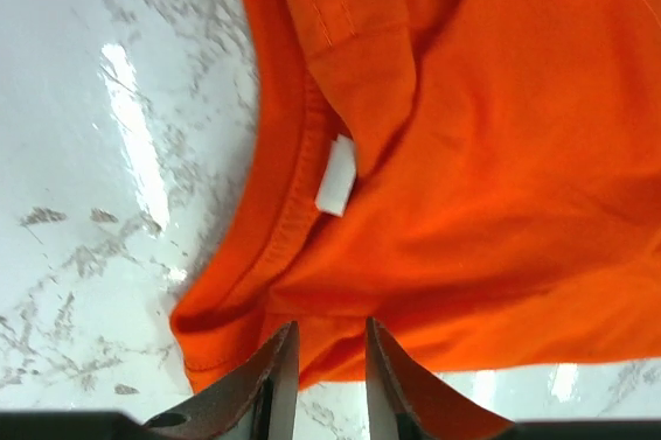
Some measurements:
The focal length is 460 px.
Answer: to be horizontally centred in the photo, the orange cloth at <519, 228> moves left.
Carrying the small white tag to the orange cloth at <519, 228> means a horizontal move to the right in the frame.
